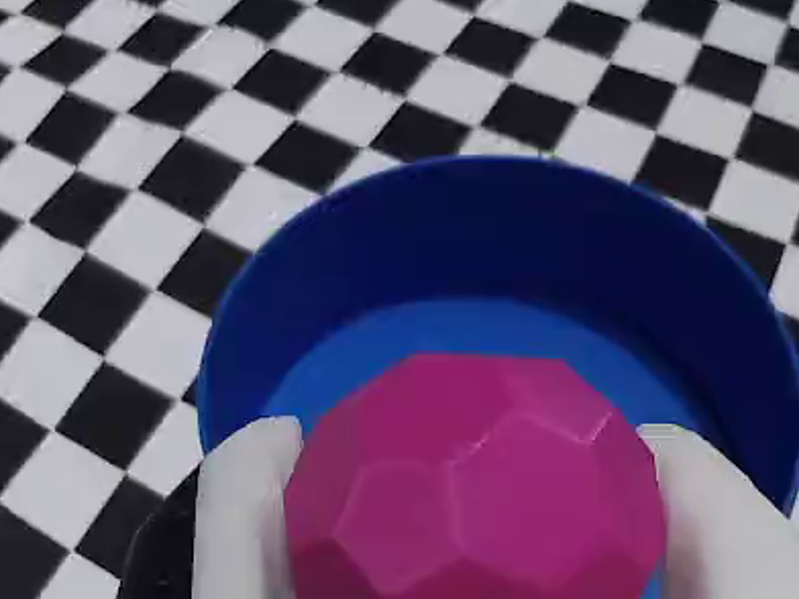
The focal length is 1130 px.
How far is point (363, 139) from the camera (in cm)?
26.3
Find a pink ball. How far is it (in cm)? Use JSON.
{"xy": [477, 522], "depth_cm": 9.1}
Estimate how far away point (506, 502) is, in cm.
9.2
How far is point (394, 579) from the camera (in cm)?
9.0
